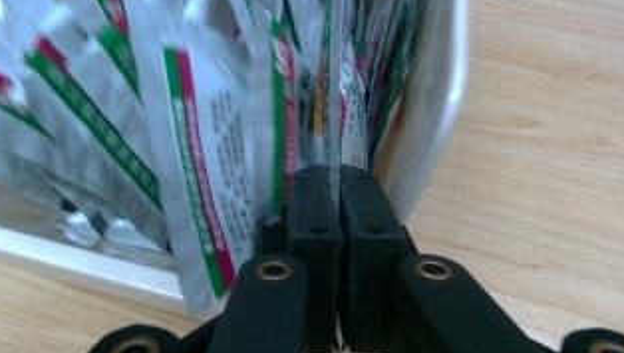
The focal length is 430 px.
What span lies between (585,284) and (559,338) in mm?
30

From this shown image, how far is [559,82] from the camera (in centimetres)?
27.0

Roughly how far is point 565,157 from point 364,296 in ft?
0.634

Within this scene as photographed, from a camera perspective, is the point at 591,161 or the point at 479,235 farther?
the point at 591,161

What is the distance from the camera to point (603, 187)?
21.7cm

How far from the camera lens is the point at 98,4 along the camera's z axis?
0.103 meters

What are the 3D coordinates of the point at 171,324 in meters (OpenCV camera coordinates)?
(-0.050, 0.053, 0.151)

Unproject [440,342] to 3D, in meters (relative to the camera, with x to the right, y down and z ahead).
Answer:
(0.017, 0.022, 0.058)

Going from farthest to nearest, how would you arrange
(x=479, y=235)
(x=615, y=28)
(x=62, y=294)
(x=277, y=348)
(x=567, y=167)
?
(x=615, y=28)
(x=567, y=167)
(x=479, y=235)
(x=62, y=294)
(x=277, y=348)

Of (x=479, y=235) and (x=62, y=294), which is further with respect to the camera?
(x=479, y=235)

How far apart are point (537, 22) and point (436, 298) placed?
0.312 meters

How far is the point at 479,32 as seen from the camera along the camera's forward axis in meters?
0.300

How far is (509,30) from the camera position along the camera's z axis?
306 millimetres

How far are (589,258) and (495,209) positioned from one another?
0.135 feet

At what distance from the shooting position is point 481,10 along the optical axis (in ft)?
1.052

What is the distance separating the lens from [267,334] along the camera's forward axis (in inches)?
2.27

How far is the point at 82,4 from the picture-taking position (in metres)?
0.103

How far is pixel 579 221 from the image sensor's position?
202mm

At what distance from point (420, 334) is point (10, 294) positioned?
0.521 feet

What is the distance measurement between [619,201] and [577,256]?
45mm

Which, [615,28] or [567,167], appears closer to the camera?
[567,167]

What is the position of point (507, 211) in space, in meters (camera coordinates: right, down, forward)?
(0.089, 0.016, 0.201)

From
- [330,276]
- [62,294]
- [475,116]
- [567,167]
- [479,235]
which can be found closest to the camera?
[330,276]
